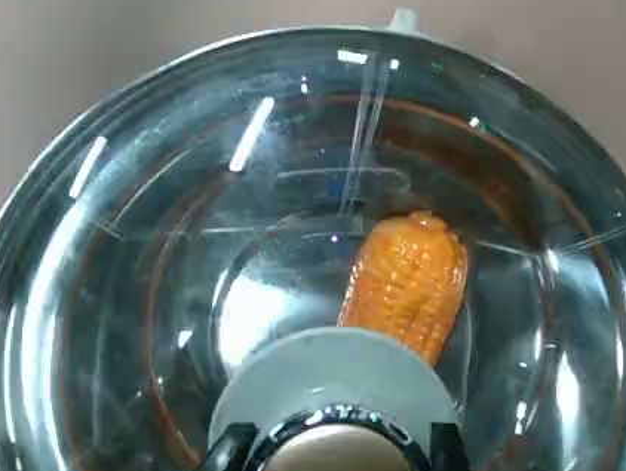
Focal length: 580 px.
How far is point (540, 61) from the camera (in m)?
0.316
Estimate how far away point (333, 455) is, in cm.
12.9
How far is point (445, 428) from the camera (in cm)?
14.1
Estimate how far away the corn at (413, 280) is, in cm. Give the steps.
Actual size ≈ 5.0 cm
Edge pixels: (356, 255), (463, 302)
Size in the image = √((463 − 356)² + (302 − 255)²) = 117 px
Depth = focal length × actual size / size in the image = 580 × 5.0 / 117 = 24.8 cm
